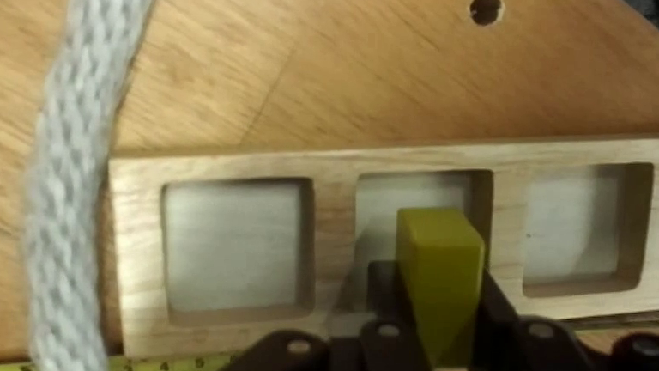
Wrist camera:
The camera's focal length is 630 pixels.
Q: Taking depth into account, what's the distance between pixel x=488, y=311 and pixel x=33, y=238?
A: 10.7 cm
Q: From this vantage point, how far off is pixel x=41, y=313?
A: 14.8 cm
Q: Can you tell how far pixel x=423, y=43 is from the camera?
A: 17.2 cm
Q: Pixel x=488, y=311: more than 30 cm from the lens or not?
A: nope
